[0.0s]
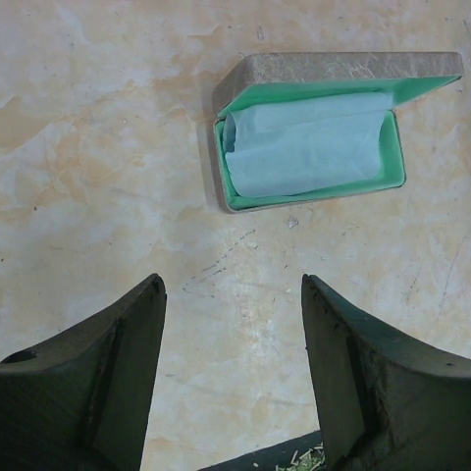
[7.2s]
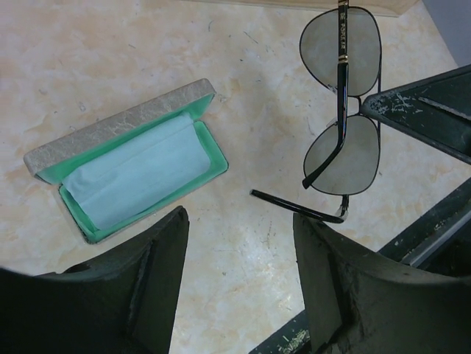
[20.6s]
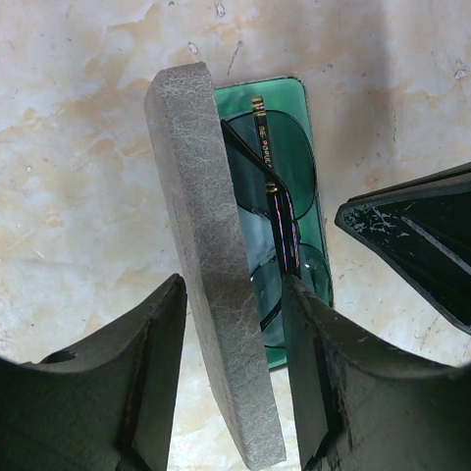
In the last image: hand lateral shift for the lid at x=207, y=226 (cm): 0.9 left
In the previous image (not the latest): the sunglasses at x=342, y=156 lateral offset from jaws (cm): 7.5 right
